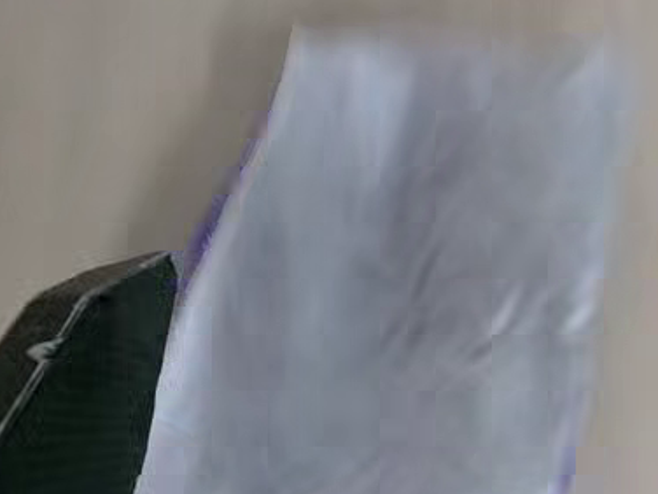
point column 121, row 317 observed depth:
8.3 centimetres
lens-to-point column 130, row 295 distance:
8.7 centimetres
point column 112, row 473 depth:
7.9 centimetres
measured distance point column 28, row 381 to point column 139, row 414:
2.4 centimetres
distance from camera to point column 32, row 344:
7.1 centimetres
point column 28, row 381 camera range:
6.6 centimetres
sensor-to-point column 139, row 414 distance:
8.8 centimetres
